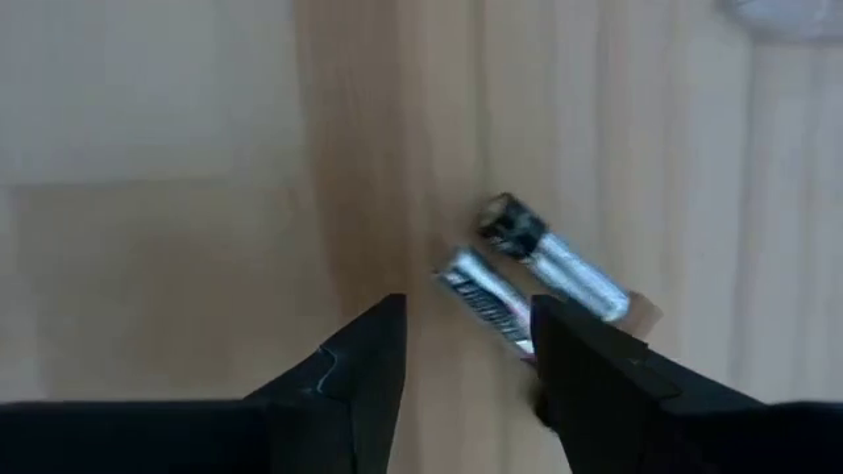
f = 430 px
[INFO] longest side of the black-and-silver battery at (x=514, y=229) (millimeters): 51
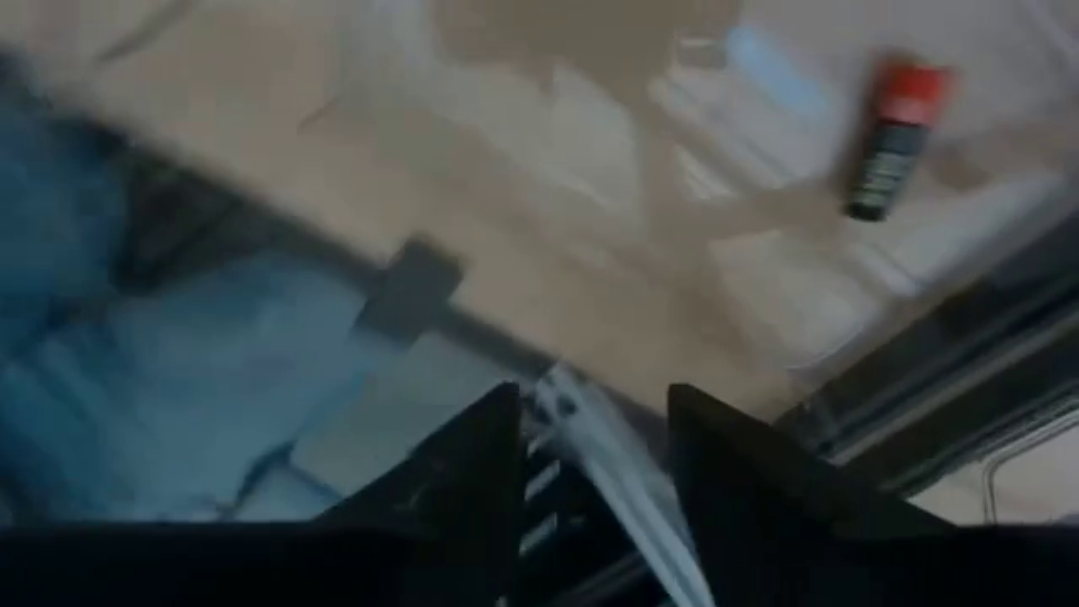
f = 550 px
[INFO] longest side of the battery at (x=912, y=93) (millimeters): 50
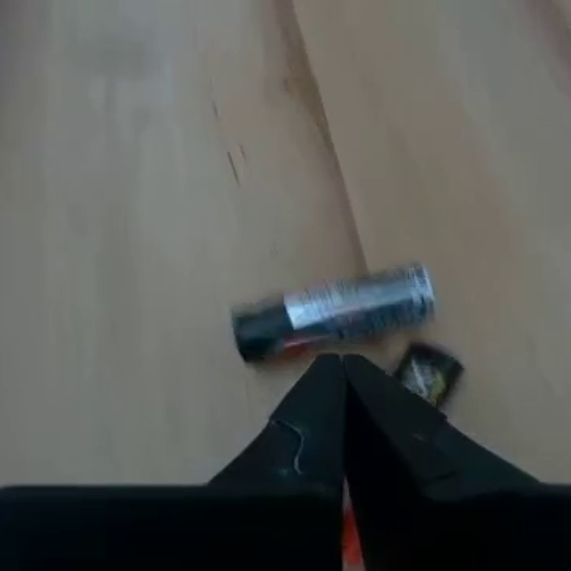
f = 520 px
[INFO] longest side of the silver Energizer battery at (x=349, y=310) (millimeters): 48
